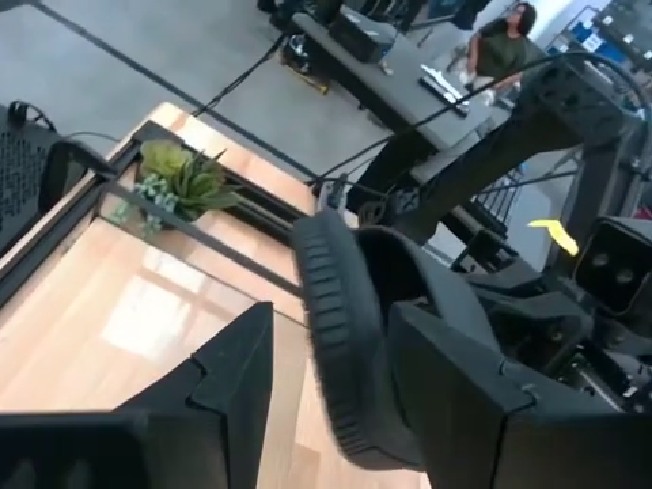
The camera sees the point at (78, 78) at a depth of 194.8 centimeters.
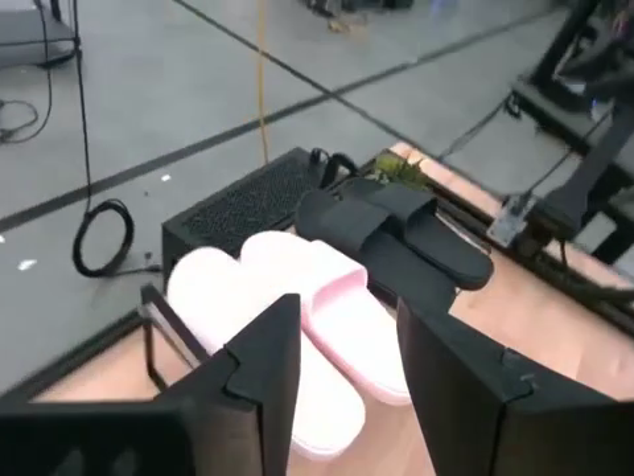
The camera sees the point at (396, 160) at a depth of 84.6 centimeters.
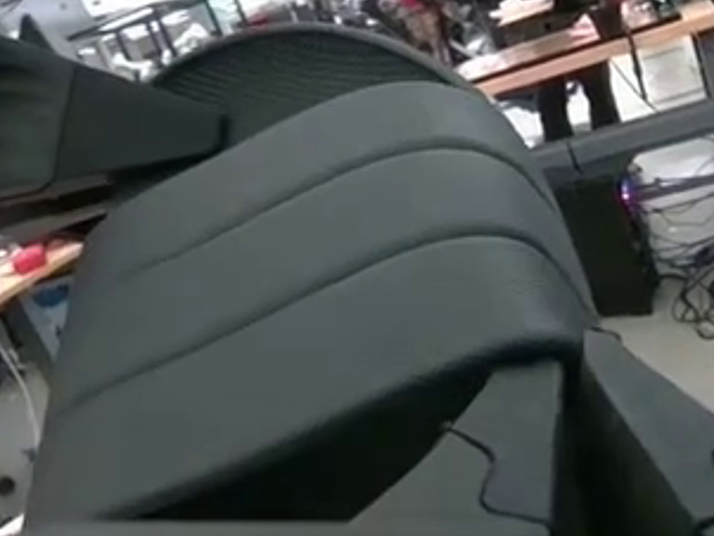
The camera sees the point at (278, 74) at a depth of 18.5 centimeters.
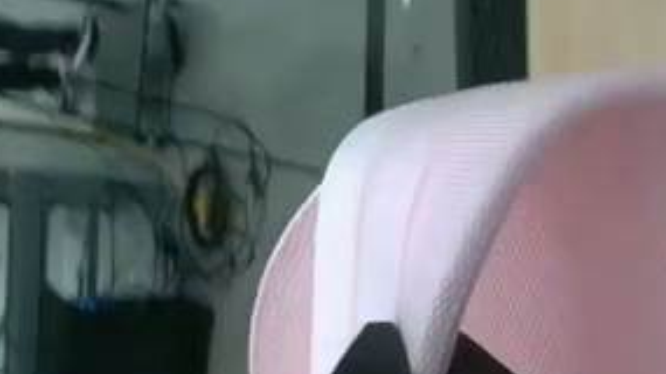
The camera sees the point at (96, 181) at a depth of 266.3 centimeters.
